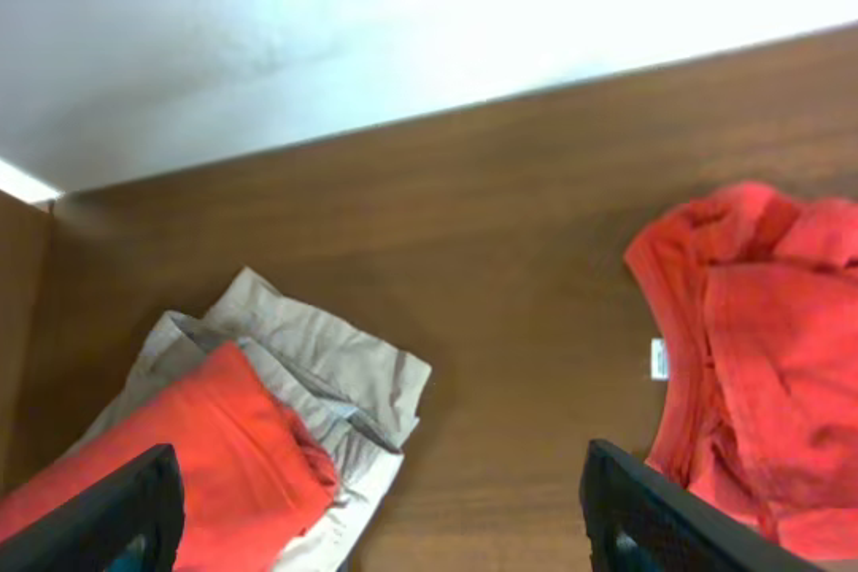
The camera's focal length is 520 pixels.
[request] What left-right shift would put the TCP in line with the shirt at (796, 366), in centimetres? A rough figure will do. Format: JSON Use signs: + is right.
[reply] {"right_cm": 30}
[request] How far ahead of your fingertips is the shirt at (796, 366), counting only the way the gripper faces, in centimetres? A rough figure will do. Format: JSON
[reply] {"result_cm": 24}
